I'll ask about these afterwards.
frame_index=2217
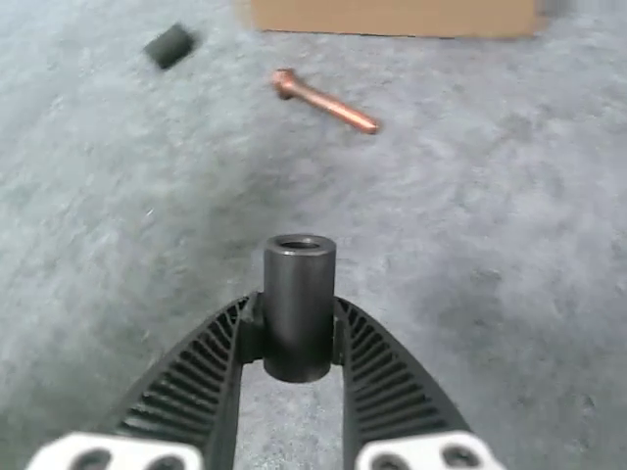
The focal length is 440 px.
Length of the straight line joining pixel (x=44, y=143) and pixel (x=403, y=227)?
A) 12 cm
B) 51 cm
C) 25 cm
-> C)
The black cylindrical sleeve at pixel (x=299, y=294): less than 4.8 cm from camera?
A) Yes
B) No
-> B)
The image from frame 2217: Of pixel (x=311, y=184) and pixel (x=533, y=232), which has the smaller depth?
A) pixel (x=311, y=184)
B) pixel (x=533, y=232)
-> B)
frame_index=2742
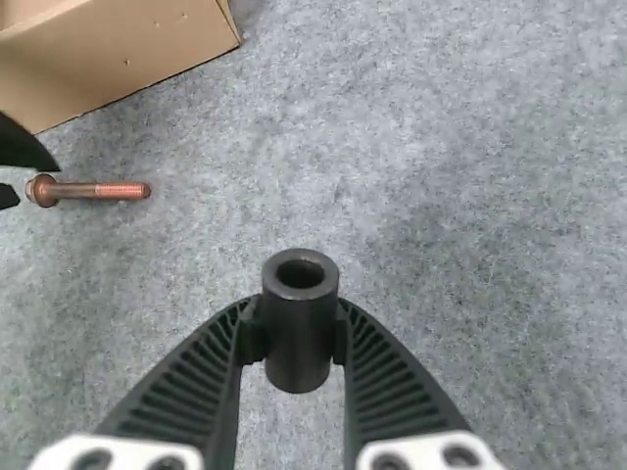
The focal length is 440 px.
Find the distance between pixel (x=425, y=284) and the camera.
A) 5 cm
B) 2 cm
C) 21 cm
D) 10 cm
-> C)
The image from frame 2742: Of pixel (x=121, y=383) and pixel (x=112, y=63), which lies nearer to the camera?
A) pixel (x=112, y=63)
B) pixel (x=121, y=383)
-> B)
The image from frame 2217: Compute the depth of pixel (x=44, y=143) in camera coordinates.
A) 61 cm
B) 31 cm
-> B)
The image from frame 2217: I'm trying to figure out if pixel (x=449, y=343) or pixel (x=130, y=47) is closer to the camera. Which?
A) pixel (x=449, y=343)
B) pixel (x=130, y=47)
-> A)
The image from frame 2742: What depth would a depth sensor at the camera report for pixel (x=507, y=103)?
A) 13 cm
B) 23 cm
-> B)
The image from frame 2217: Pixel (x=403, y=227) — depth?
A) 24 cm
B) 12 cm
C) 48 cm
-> A)
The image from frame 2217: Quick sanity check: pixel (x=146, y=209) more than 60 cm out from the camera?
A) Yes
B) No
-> B)
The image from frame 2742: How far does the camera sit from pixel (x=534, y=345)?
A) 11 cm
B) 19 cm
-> B)
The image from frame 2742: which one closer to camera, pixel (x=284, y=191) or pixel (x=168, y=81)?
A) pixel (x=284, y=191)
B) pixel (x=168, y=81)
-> A)
